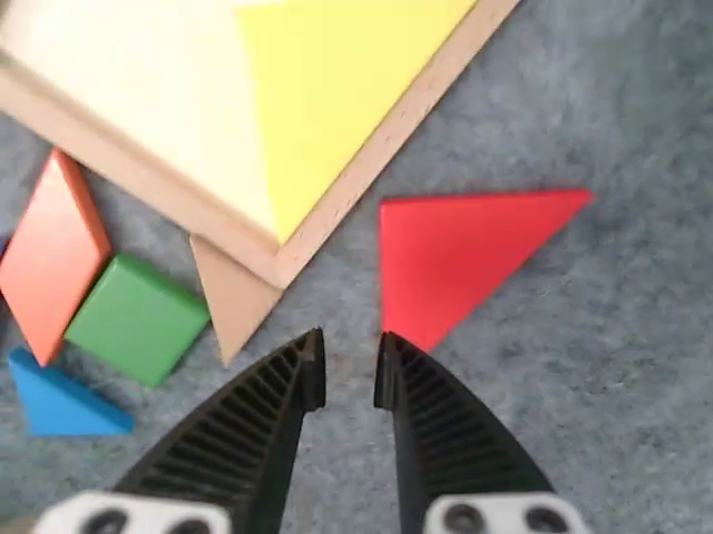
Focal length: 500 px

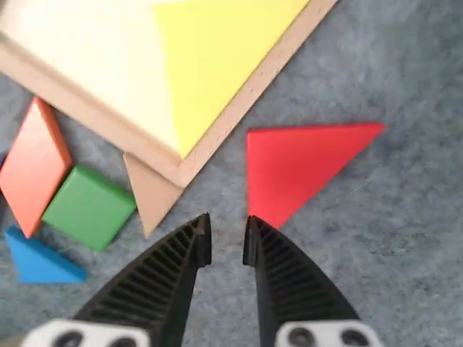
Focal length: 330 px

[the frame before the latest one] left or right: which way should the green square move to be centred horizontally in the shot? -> right
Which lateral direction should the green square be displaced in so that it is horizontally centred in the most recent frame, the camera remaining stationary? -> right
